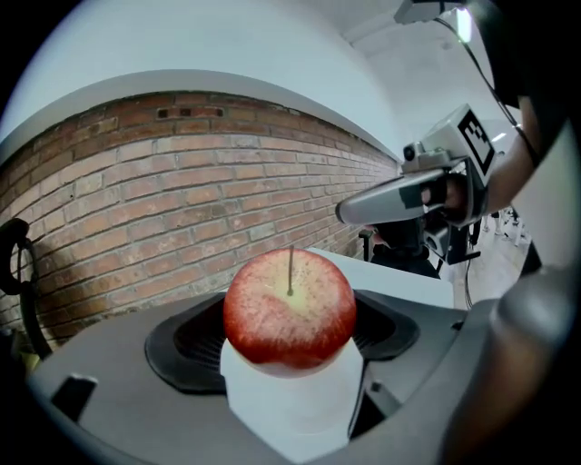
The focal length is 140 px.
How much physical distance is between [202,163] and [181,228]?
0.211 meters

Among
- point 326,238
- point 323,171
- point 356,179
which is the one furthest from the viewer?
point 356,179

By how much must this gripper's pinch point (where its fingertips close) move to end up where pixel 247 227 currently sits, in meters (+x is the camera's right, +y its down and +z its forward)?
(-0.162, -0.063, 0.369)

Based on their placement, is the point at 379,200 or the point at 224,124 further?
the point at 224,124

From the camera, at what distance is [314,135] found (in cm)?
63.8

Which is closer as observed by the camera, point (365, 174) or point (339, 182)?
point (339, 182)

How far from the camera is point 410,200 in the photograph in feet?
0.277

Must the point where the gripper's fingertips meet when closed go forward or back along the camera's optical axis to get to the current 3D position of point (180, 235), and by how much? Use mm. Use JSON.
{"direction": "forward", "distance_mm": 233}

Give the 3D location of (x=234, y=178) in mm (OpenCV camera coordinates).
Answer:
(-189, -177, 431)

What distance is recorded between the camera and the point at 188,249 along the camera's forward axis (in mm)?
361

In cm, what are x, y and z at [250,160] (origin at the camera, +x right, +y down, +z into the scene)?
(-14.5, -25.4, 45.4)

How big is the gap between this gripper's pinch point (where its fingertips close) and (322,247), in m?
0.679

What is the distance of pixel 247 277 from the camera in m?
0.066

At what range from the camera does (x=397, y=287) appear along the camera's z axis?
0.316 m

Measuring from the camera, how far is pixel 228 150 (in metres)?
0.401

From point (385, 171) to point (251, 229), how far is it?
75.17 inches

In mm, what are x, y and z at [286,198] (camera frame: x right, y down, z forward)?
(-16, -136, 573)

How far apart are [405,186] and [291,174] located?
1.784ft

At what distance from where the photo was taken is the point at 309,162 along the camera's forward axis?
633 mm

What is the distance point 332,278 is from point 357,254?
3.866 feet

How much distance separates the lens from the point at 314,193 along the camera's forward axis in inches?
26.74

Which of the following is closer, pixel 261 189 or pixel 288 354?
pixel 288 354

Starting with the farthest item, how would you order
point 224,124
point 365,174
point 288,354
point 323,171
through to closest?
point 365,174 > point 323,171 > point 224,124 > point 288,354

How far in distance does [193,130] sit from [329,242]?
32.15 inches

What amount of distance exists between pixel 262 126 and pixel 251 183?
0.795ft

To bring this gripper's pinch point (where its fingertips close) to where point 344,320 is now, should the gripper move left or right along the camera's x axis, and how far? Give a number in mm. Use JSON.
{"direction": "right", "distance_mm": 18}

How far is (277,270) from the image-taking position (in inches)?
2.65
